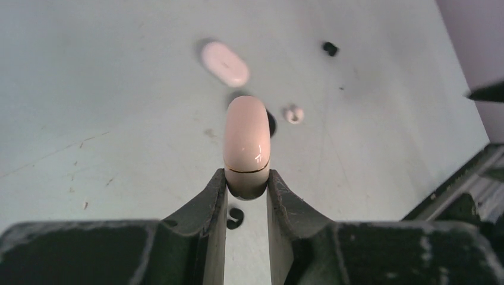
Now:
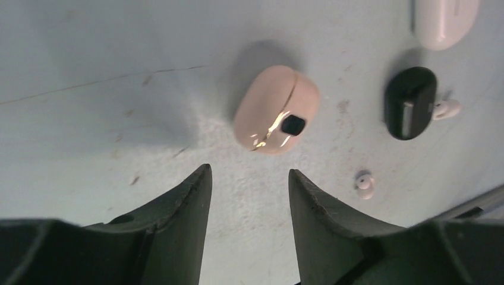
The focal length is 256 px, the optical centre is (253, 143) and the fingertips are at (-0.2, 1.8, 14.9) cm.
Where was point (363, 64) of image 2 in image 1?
[205, 108]
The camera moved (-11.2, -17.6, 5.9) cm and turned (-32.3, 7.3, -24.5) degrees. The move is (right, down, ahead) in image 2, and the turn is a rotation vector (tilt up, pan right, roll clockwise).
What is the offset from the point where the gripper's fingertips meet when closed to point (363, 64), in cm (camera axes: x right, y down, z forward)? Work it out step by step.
In image 1: (205, 108)
Lens distortion: small
Without the rotation = (205, 108) rotated by (32.3, -7.3, 24.5) degrees = (213, -107)
Disparity in y = -107 - 64 = -171 px
Pixels from centre = -107 - 143 = -250 px
Depth = (focal length * move down - pixels from centre * move ahead) / disparity = (256 * (-17.6) - (-250) * 5.9) / (-171) = (-4505.6 - (-1475)) / (-171) = -3030.6 / (-171) = 17.7 cm
Right of the camera = (x - centre x) * depth / focal length = (363 - 253) * 17.7 / 256 = 7.6 cm
Down from the camera = (y - centre y) * depth / focal length = (64 - 143) * 17.7 / 256 = -5.5 cm
From the fingertips = (right, down, depth) - fingertips = (7.6, -5.5, 17.7) - (-0.2, 1.8, 14.9) = (7.8, -7.3, 2.8) cm
Between the fingers? no
